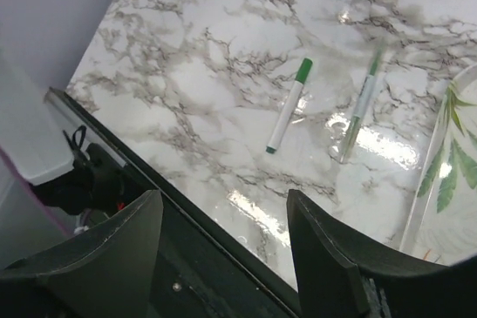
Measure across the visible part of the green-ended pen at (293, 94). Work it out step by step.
Real size ≈ 12.3 cm
Endpoints: (269, 153), (309, 59)
Apparent size = √((309 − 269)² + (153 − 59)²) = 102 px
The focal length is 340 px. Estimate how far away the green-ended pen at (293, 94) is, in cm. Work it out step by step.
Depth = focal length × real size / apparent size = 340 × 12.3 / 102 = 41.0 cm
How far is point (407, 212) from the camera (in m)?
0.339
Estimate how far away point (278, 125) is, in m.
0.416
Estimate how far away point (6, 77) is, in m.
0.294
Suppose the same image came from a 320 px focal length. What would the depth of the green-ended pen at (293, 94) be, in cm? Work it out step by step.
Depth = focal length × real size / apparent size = 320 × 12.3 / 102 = 38.6 cm
